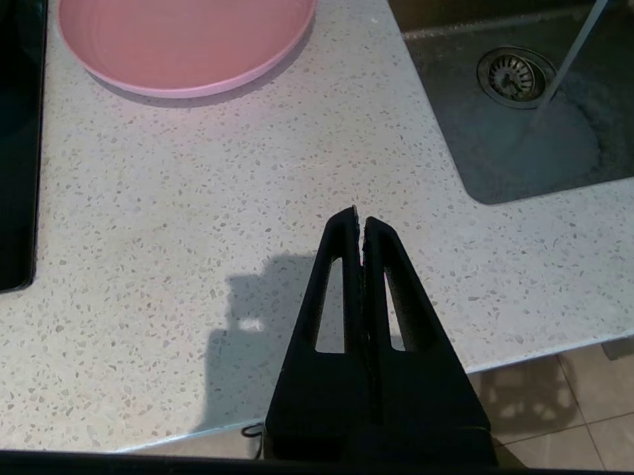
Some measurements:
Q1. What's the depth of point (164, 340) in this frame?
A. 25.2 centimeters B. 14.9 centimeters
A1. A

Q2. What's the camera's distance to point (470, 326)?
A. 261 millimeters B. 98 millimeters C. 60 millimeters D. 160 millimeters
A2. A

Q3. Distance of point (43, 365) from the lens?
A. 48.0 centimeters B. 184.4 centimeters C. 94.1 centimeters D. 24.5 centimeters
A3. D

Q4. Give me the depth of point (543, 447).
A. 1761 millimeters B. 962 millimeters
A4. B

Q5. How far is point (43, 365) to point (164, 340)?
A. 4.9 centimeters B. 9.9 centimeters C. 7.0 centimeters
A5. C

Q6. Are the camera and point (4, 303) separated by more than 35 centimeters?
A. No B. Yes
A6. A

